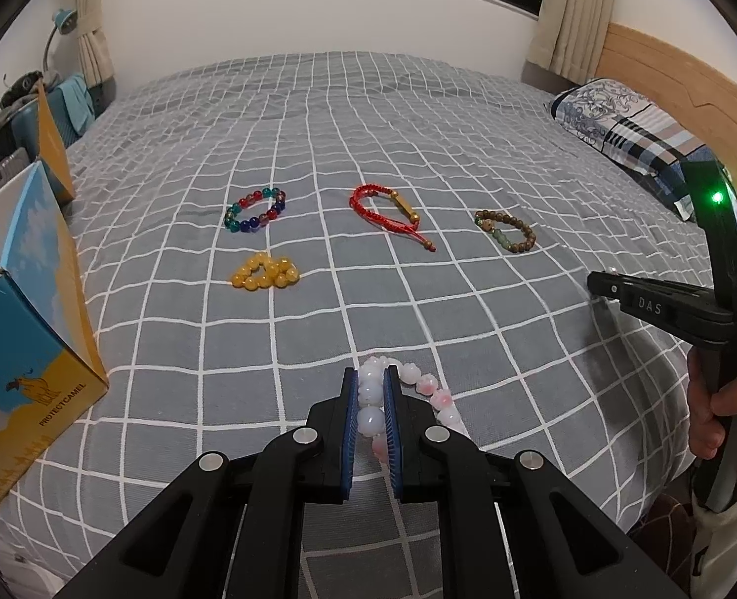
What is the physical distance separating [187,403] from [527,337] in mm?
226

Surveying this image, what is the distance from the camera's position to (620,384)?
0.169 m

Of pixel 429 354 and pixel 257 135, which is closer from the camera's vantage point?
pixel 429 354

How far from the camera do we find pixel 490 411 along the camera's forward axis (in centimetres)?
15.7

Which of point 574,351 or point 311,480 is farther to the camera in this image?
point 574,351

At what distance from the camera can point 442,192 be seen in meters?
0.310

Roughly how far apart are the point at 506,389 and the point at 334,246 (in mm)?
165

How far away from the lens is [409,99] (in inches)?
26.44

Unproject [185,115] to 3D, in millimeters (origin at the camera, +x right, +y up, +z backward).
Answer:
(-449, 457, -546)

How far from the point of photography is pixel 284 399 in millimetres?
159

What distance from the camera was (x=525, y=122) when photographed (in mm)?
681

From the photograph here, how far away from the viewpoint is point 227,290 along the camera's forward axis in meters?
0.205

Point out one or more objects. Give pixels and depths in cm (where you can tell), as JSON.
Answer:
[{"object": "blue-and-yellow cardboard box", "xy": [31, 338]}, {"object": "patterned pillow", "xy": [619, 120]}, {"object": "pink-and-white bead bracelet", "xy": [424, 384]}, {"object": "yellow bead bracelet", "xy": [266, 273]}, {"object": "grey checked bedspread", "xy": [372, 130], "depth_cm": 45.3}, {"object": "red cord bracelet", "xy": [389, 212]}]

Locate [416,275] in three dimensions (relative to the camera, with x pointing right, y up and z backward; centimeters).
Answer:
(3.6, 1.8, -22.8)

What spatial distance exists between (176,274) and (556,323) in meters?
0.300

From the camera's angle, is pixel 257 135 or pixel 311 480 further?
pixel 257 135

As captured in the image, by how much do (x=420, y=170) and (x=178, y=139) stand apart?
1.538ft

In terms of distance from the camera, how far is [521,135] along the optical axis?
57.7 centimetres
